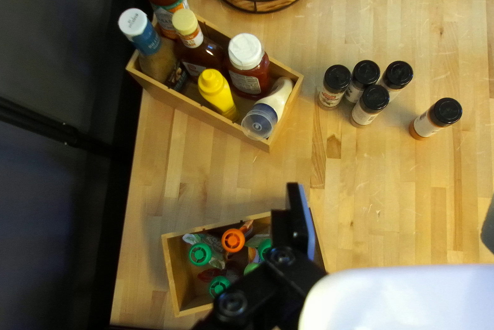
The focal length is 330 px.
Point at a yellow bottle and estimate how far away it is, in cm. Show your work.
Location: (212, 84)
Endpoints: (210, 103), (229, 87)
Span in pixels = sqrt((229 - 210)^2 + (103 - 87)^2) = 25 px
Physical span: about 4.0 cm
Distance from the camera = focal length * physical span / span in pixels = 330 * 4.0 / 25 = 52.8 cm
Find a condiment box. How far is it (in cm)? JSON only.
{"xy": [187, 101], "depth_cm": 57.2}
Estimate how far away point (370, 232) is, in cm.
61.4
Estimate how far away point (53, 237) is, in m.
0.67
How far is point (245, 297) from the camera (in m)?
0.10
